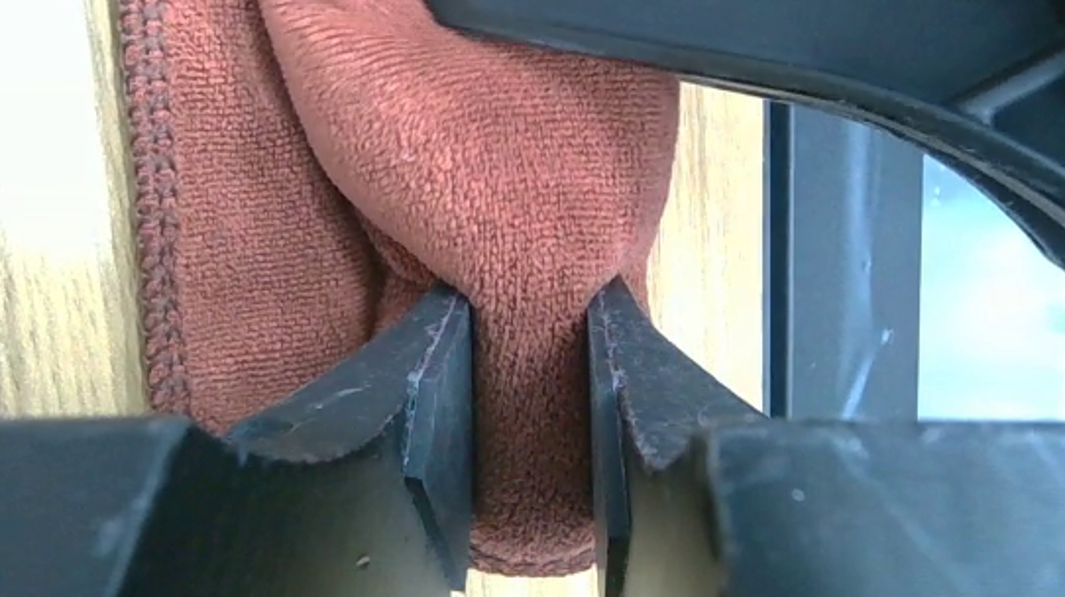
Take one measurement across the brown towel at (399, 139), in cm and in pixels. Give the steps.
True span ~ 9.0 cm
Opposite edges: (134, 156), (675, 122)
Span in the image = sqrt((675 - 134)**2 + (156 - 122)**2) = 542 px
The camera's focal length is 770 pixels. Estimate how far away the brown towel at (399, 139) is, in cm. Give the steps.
Distance from the camera = focal length * true span / span in the image = 770 * 9.0 / 542 = 12.8 cm
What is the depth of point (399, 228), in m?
0.13
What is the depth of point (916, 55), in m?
0.10
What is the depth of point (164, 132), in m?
0.12
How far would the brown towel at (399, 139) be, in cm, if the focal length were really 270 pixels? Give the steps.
Distance from the camera = focal length * true span / span in the image = 270 * 9.0 / 542 = 4.5 cm
